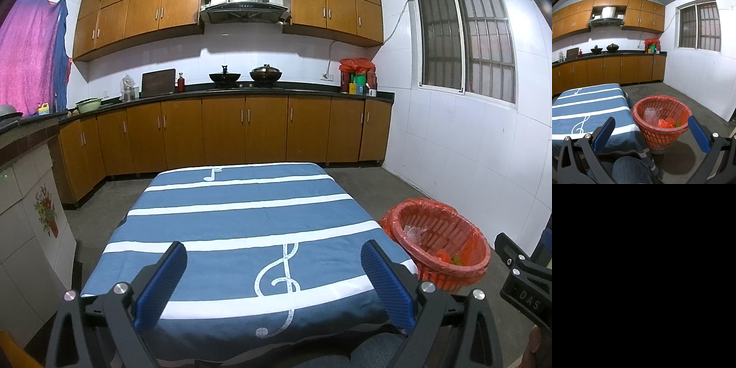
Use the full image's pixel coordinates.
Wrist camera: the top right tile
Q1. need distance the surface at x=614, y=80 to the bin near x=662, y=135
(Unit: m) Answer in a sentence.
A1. Between the surface at x=614, y=80 and the bin near x=662, y=135, the distance is 1.76 m.

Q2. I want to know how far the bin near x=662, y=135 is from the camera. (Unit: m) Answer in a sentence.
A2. The distance between the lens and the bin near x=662, y=135 is 0.29 m.

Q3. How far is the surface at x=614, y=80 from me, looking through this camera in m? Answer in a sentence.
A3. In this image, the depth of the surface at x=614, y=80 is roughly 1.84 m.

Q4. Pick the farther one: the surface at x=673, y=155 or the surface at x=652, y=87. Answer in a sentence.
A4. In this photo, of the surface at x=673, y=155 and the surface at x=652, y=87, the more distant one is the surface at x=652, y=87.

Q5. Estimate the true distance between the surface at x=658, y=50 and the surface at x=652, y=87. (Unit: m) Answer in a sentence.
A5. The surface at x=658, y=50 and the surface at x=652, y=87 are 1.09 m apart.

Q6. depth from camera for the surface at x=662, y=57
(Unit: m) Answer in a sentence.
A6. The surface at x=662, y=57 sits 2.07 m from the camera.

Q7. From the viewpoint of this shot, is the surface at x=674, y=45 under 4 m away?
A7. Yep.

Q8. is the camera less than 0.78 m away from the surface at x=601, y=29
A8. Nope.

